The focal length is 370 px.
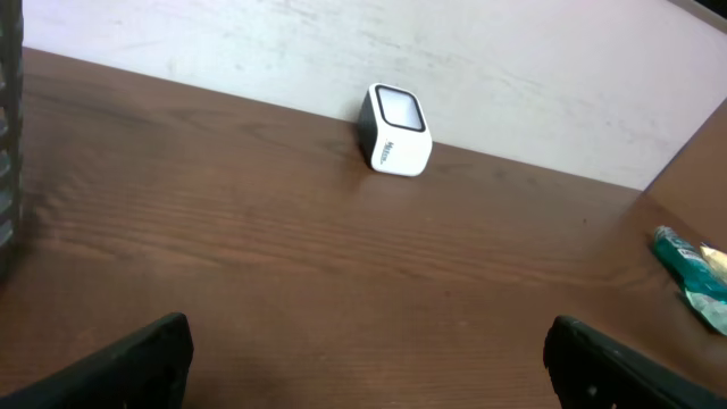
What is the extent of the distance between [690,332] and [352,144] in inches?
20.32

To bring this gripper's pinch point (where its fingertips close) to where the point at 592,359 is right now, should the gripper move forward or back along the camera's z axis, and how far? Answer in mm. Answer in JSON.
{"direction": "back", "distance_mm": 19}

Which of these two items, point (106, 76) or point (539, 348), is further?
point (106, 76)

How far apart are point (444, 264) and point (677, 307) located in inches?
15.05

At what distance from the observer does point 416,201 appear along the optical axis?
0.49 m

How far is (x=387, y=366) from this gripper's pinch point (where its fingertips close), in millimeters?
205

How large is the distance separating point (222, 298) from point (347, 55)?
406mm

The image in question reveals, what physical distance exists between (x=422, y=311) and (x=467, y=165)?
0.38 m

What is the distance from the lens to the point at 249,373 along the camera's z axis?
9.34 inches

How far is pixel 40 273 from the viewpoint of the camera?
9.33 inches

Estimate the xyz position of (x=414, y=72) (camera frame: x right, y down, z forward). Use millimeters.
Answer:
(76, -212, 586)

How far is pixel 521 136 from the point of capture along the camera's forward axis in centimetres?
71.7

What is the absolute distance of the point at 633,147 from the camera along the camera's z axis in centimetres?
81.0

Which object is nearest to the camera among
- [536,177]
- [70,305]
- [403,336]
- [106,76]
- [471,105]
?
[70,305]

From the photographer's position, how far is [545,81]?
65.5 cm

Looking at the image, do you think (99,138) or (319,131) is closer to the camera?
(99,138)

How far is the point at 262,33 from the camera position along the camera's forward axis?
0.50 m

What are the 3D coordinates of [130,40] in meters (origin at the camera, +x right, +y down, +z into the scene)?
(-0.303, -0.211, 0.467)

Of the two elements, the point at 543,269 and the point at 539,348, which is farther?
the point at 543,269

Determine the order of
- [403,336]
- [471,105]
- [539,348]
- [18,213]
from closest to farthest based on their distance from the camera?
1. [18,213]
2. [403,336]
3. [539,348]
4. [471,105]

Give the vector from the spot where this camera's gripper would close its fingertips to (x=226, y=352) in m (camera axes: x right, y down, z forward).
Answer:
(-0.091, 0.064, 0.147)

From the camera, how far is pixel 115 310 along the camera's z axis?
0.24m

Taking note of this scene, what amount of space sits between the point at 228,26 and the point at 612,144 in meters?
0.78

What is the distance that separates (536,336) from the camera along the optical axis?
0.37 meters

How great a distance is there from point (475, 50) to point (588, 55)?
225mm

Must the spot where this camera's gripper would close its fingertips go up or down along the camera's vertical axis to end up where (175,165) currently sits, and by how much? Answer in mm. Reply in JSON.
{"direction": "up", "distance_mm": 74}

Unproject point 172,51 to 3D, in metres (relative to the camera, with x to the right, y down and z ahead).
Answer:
(-0.259, -0.204, 0.487)
